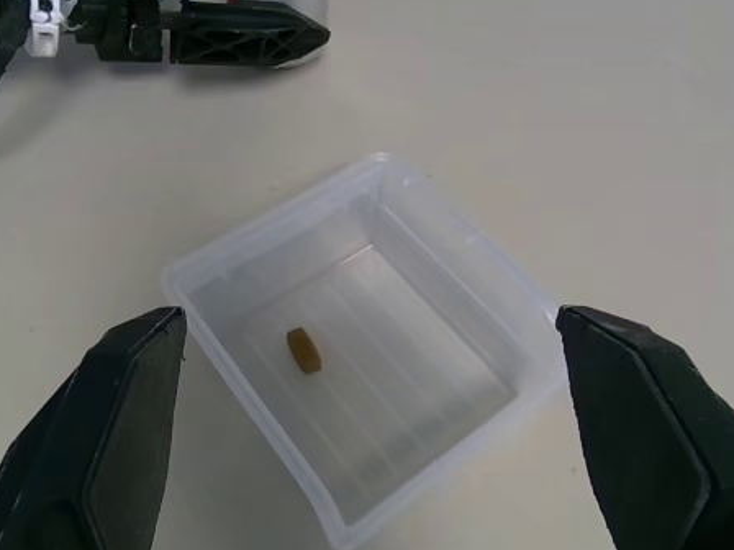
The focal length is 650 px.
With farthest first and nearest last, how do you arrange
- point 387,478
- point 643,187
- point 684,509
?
point 643,187 → point 387,478 → point 684,509

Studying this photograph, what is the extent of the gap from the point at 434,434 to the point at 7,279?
195mm

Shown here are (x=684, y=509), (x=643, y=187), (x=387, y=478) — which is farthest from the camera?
(x=643, y=187)

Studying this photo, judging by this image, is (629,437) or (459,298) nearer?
(629,437)

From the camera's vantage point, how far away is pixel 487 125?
34.3 centimetres

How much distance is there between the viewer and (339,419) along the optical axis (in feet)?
0.79

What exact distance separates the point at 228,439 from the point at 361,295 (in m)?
0.08

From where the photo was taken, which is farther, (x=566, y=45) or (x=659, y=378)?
(x=566, y=45)

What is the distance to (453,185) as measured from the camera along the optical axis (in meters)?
0.31

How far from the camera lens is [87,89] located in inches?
13.76

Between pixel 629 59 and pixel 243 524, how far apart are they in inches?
12.87

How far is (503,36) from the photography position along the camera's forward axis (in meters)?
0.39

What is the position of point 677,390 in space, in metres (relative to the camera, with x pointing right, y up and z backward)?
(0.043, -0.016, -0.092)

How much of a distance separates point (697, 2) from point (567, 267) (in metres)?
0.24

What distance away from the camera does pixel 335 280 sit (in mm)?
280

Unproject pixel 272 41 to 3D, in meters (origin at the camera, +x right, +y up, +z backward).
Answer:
(-0.046, 0.113, -0.313)

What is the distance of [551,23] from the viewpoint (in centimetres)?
40.0

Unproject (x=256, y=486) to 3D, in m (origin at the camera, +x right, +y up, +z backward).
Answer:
(-0.040, -0.076, -0.228)

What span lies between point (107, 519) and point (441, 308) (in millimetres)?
202

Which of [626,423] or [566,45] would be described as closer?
[626,423]

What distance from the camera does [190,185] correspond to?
0.31 m

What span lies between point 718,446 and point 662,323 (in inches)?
8.16

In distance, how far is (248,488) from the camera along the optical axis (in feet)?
0.75
